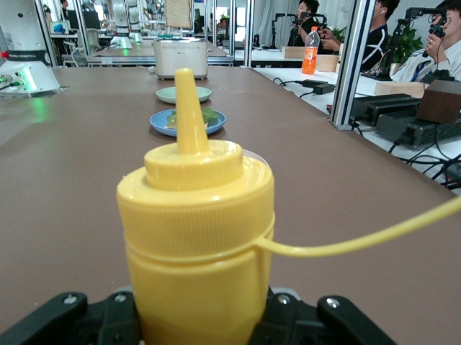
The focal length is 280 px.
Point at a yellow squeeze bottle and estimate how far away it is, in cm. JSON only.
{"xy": [196, 208], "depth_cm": 9.5}
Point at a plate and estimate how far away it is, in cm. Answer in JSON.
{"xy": [159, 121], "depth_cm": 73.0}
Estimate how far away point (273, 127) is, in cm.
76.1
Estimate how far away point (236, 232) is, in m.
0.10
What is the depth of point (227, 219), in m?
0.10
